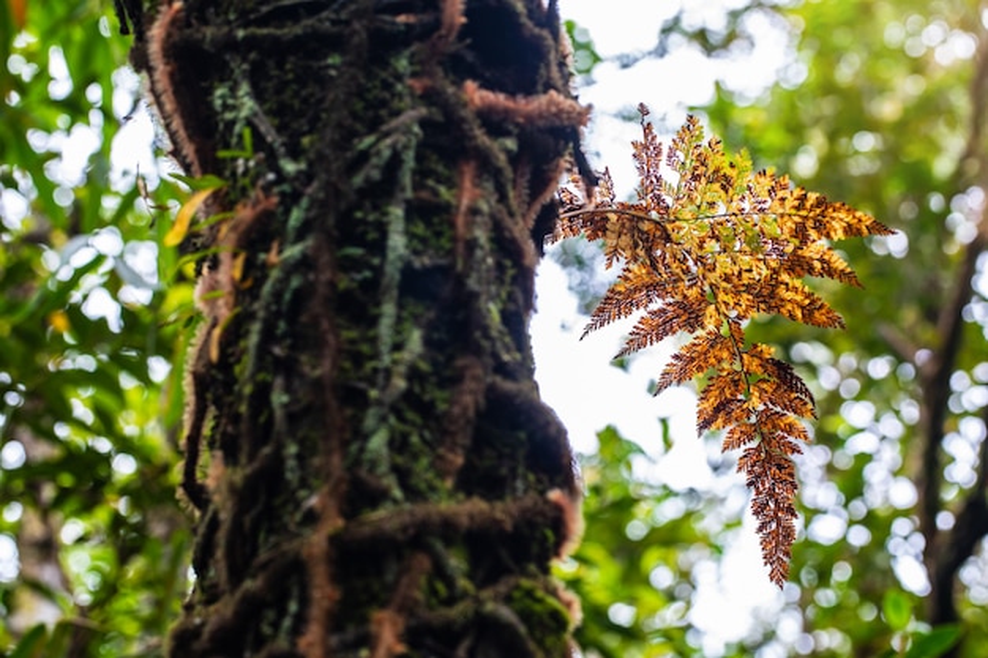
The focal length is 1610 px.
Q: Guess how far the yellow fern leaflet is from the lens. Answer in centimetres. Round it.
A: 82 centimetres.
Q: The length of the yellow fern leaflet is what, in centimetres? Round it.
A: 25 centimetres.
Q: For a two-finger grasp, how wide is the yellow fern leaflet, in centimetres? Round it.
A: 16 centimetres.
